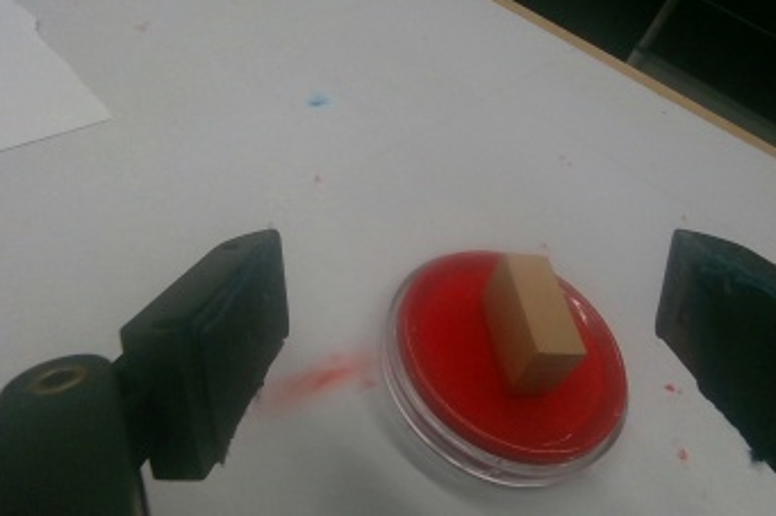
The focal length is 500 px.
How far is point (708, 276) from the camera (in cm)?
8.5
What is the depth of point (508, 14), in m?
0.430
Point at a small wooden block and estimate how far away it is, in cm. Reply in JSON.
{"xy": [540, 346], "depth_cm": 12.7}
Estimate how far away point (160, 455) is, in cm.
6.3
